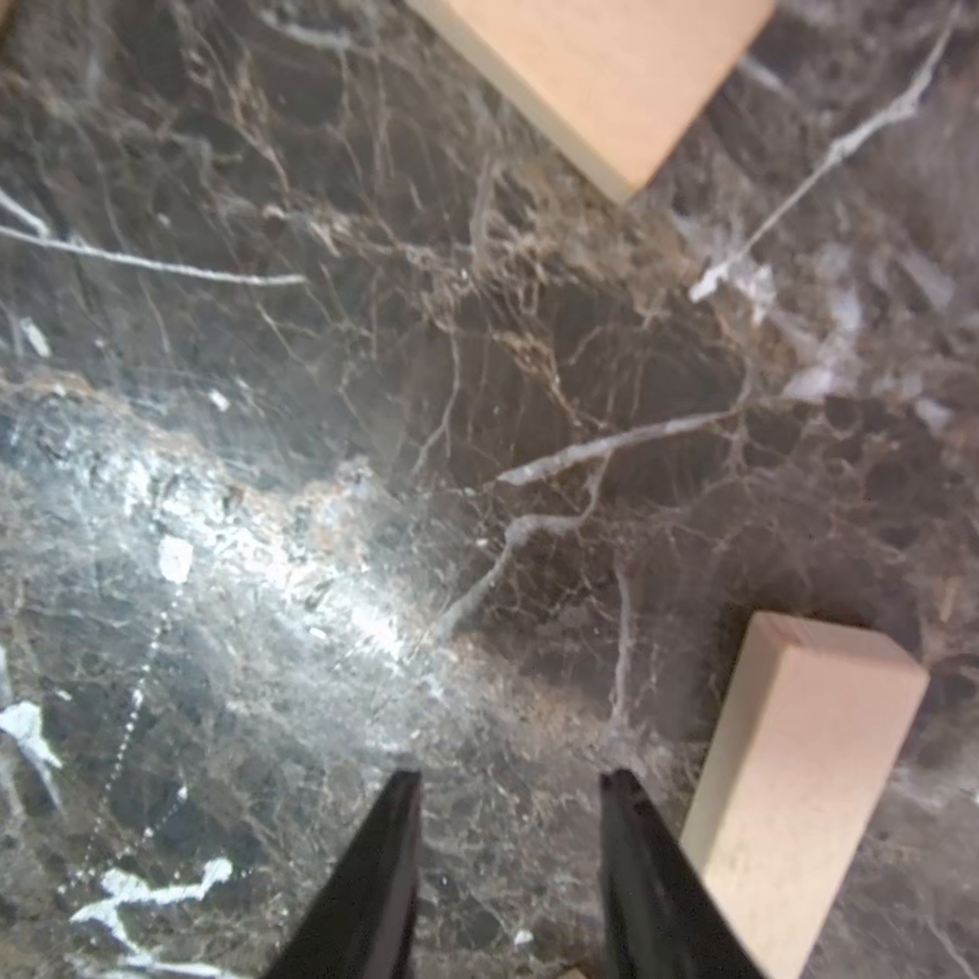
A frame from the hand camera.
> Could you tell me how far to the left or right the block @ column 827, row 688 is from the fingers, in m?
About 0.060 metres right.
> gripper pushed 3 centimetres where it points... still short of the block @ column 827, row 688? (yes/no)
No.
